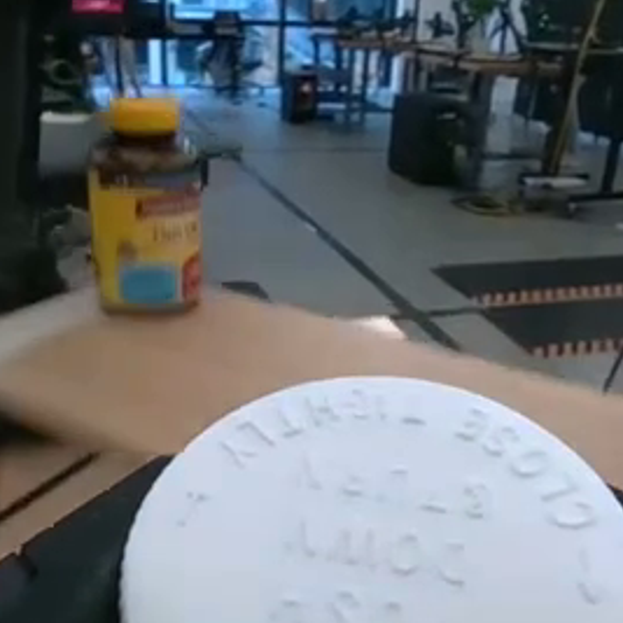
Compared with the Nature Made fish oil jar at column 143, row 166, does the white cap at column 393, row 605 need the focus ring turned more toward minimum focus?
yes

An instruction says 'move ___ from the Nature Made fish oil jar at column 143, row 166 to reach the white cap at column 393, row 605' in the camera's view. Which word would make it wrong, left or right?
left

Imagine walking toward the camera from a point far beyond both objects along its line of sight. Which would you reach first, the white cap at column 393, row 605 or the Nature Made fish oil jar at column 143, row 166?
the Nature Made fish oil jar

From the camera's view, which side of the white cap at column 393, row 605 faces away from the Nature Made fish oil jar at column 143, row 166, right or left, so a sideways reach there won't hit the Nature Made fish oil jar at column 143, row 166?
right

